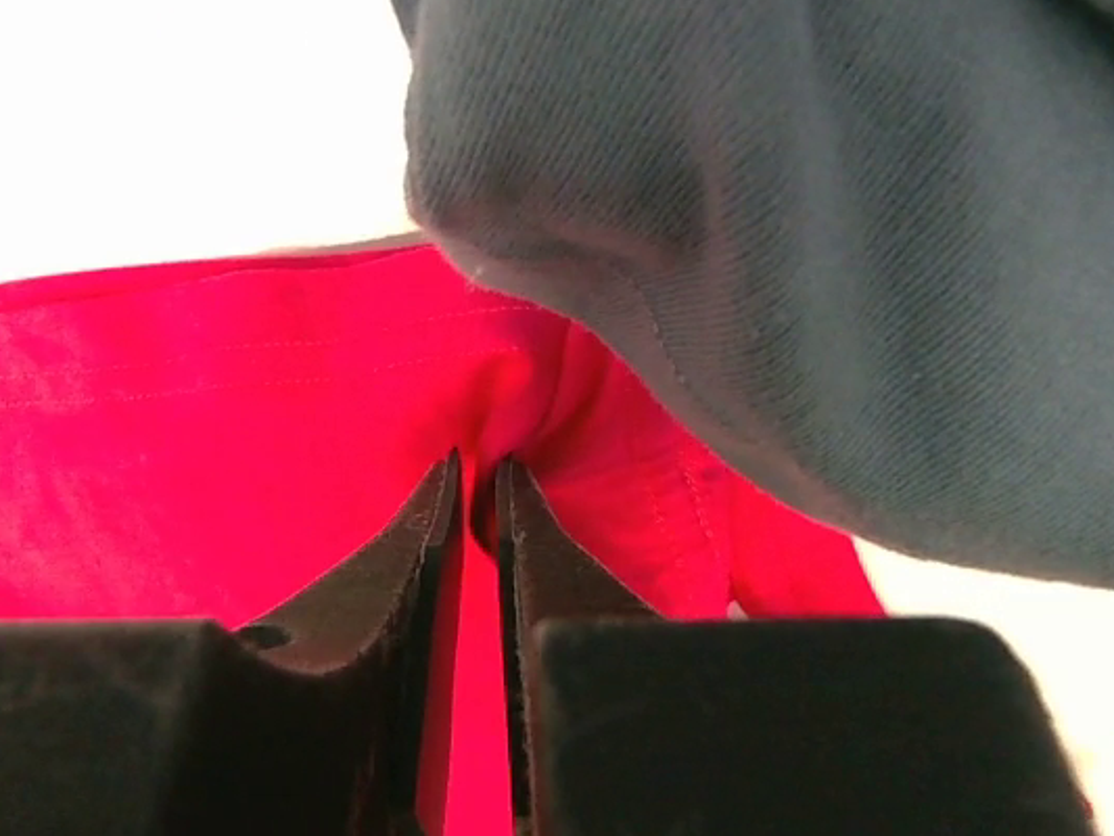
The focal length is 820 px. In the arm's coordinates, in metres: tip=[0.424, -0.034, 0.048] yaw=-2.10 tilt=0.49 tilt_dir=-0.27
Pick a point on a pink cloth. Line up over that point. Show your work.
Pink cloth: pixel (151, 433)
Going straight down, the gripper lands at: (495, 436)
Gap right in the picture ≈ -0.078 m
Gap up in the picture ≈ -0.006 m
Picture right, in the arm's axes = (cos(yaw), sin(yaw)) = (cos(-2.10), sin(-2.10)) = (-0.505, -0.863)
Picture up, in the arm's axes = (-sin(yaw), cos(yaw)) = (0.863, -0.505)
Move = gap right × picture right + gap up × picture up = -0.078 × (-0.505, -0.863) + (-0.006) × (0.863, -0.505) = (0.034, 0.070) m
Target = tip + move = (0.424, -0.034) + (0.034, 0.070) = (0.458, 0.036) m
Length of the move = √(0.034² + 0.070²) = 0.078 m
Lined up before the move (within 0.02 m)? 0.078 ≥ 0.02, so no
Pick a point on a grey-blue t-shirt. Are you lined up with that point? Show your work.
Grey-blue t-shirt: pixel (822, 138)
Going straight down, the gripper lands at: (495, 436)
Gap right in the picture ≈ 0.037 m
Gap up in the picture ≈ 0.069 m
Picture right, in the arm's axes = (cos(yaw), sin(yaw)) = (cos(-2.10), sin(-2.10)) = (-0.505, -0.863)
Picture up, in the arm's axes = (-sin(yaw), cos(yaw)) = (0.863, -0.505)
Move = gap right × picture right + gap up × picture up = 0.037 × (-0.505, -0.863) + 0.069 × (0.863, -0.505) = (0.041, -0.067) m
Target = tip + move = (0.424, -0.034) + (0.041, -0.067) = (0.465, -0.101) m
Length of the move = √(0.041² + (-0.067)²) = 0.079 m
Lined up (within 0.02 m)? 0.079 ≥ 0.02, so no
